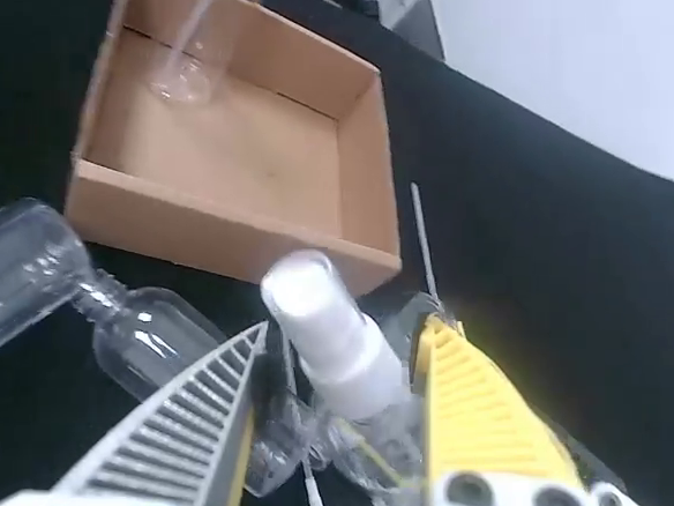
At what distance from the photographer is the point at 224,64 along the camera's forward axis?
30.3 cm

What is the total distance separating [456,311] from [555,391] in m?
0.090

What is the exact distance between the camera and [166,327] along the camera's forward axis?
213 millimetres

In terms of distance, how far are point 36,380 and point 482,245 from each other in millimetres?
301

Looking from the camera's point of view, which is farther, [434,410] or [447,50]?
[447,50]

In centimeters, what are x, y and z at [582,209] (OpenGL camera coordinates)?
(23.1, 4.1, -49.9)

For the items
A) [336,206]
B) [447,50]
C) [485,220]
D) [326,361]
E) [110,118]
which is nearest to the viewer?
[326,361]

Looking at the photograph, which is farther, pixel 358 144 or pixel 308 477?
pixel 358 144

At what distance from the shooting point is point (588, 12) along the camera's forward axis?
874 mm

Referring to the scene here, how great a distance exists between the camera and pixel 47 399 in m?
0.207

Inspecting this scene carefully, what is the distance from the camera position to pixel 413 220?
370 mm

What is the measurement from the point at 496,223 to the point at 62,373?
0.321 metres

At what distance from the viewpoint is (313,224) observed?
1.055ft

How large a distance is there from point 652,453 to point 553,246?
16.9cm

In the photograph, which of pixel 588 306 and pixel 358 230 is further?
pixel 588 306

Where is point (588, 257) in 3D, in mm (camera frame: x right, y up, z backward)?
(220, -4, -464)

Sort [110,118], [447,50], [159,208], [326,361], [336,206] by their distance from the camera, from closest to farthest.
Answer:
[326,361] < [159,208] < [110,118] < [336,206] < [447,50]

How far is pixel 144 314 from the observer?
0.212 meters

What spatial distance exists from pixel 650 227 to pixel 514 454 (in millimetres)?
563

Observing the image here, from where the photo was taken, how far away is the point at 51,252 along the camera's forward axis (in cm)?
20.3

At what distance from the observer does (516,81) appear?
38.59 inches

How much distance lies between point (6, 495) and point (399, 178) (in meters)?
0.292

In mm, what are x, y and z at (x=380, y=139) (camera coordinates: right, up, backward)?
(27, 71, -326)
